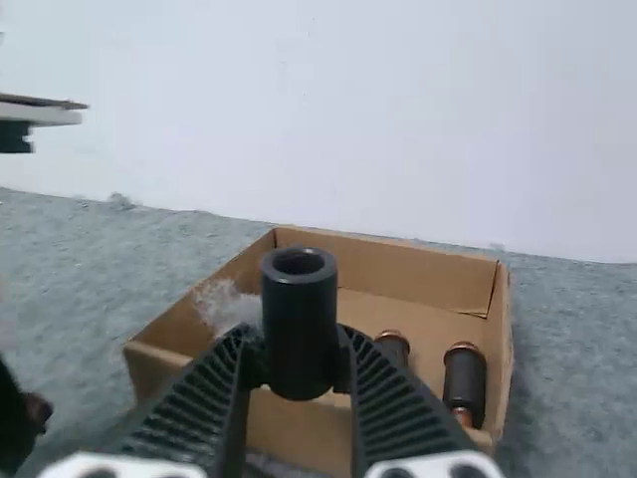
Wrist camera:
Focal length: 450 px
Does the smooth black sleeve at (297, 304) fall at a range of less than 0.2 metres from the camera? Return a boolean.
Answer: True
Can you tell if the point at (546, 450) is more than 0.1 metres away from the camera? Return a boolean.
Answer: True
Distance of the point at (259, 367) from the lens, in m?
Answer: ~0.115 metres.
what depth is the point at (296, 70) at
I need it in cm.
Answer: ~39.1 centimetres.
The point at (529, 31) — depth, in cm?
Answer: ~32.4 centimetres.
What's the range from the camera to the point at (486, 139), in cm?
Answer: ~36.3 centimetres.
